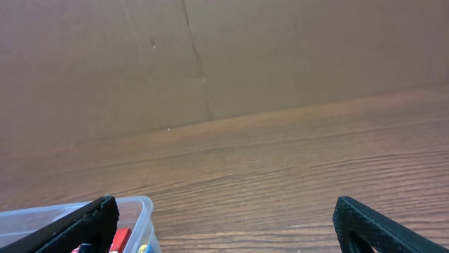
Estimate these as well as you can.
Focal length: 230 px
How far must you still advance to be level with the container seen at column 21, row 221?
Answer:
12.7 cm
Looking through the gripper camera, what's the vertical distance between the gripper's aim line and the container?
Answer:
14.8 cm down
Is the container left or right of the gripper, and by how much?
Answer:
24.5 cm left
